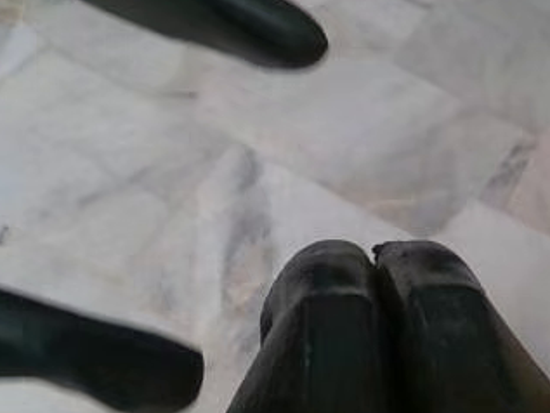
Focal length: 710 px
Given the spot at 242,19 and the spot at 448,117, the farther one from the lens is the spot at 448,117.
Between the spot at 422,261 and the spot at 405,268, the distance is 0.3 cm.
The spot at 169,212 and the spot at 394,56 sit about 51.7 cm from each other.
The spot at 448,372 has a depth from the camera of 6.4 cm.
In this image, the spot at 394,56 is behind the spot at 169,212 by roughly 21.1 cm.
